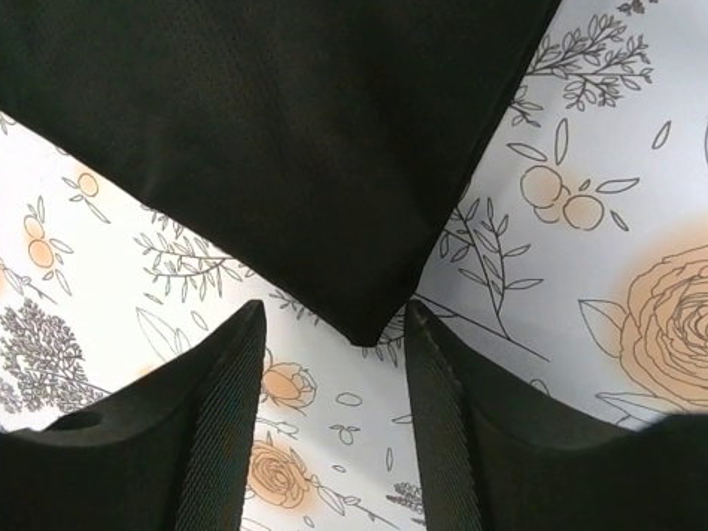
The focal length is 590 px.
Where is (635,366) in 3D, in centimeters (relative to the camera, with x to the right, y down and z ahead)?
(6.5, 2.3, 13.6)

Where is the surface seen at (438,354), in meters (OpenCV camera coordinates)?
(0.015, 0.016, 0.106)

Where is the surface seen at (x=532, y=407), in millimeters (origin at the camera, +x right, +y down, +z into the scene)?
(24, 19, 82)

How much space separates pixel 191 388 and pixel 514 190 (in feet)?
0.27

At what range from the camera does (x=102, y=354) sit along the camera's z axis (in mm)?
215

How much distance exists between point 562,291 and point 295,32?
85 mm

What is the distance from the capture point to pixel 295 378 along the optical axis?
180mm

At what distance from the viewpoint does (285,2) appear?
5.07 inches

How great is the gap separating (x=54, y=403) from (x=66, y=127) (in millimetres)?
128

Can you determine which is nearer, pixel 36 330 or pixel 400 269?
pixel 400 269

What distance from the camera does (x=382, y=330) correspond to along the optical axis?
160 mm

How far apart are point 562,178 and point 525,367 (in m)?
0.05

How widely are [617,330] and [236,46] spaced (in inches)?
4.37

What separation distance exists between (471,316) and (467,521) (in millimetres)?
79

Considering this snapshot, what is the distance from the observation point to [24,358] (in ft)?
0.78

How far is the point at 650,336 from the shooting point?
132 millimetres

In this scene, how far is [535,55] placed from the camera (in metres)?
0.12

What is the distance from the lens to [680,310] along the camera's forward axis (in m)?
0.13

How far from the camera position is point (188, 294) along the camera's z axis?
7.33 inches

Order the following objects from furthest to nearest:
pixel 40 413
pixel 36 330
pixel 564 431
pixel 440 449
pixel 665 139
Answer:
pixel 40 413, pixel 36 330, pixel 665 139, pixel 440 449, pixel 564 431

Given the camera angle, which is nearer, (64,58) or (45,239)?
(64,58)

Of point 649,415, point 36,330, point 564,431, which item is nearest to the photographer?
point 564,431
